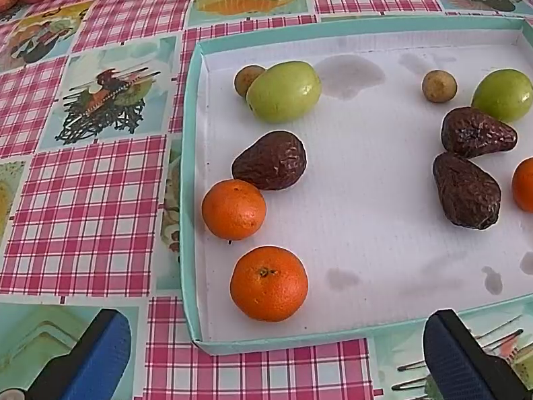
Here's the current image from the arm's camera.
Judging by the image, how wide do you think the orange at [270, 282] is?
38 millimeters, roughly.
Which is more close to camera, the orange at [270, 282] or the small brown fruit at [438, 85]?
Going with the orange.
